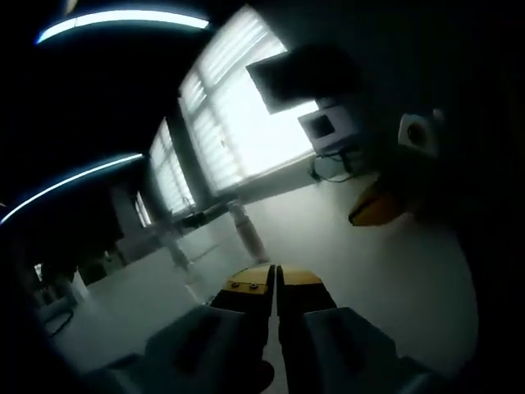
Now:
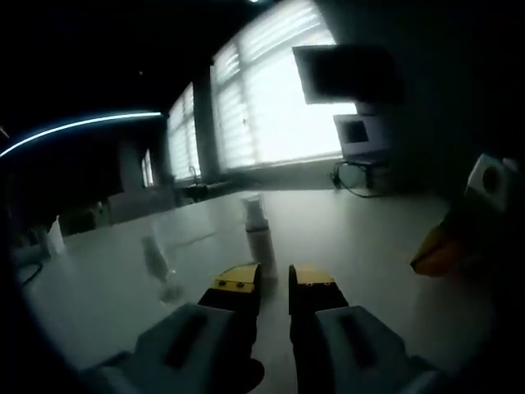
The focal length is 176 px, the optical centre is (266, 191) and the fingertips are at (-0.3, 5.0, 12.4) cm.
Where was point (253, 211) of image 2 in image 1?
[236, 211]
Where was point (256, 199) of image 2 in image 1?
[236, 204]
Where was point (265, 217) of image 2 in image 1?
[245, 214]
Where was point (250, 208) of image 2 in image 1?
[234, 211]
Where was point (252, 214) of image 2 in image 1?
[236, 217]
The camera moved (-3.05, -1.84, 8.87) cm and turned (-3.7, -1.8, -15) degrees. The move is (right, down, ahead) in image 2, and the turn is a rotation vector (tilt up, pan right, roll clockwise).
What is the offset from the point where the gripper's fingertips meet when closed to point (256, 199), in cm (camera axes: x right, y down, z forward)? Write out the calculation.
Same point in image 1: (236, 204)
Lens distortion: too large to triangulate
Depth ≈ 20.8 cm
Right of the camera = (x − centre x) × depth / focal length = (256 − 266) × 20.8 / 176 = -1.2 cm
Down from the camera = (y − centre y) × depth / focal length = (199 − 191) × 20.8 / 176 = 0.9 cm
Offset = (right, down, depth) − fingertips = (-1.2, 0.9, 20.8) − (-0.3, 5.0, 12.4) = (-0.9, -4.1, 8.4) cm
Between the fingers? no
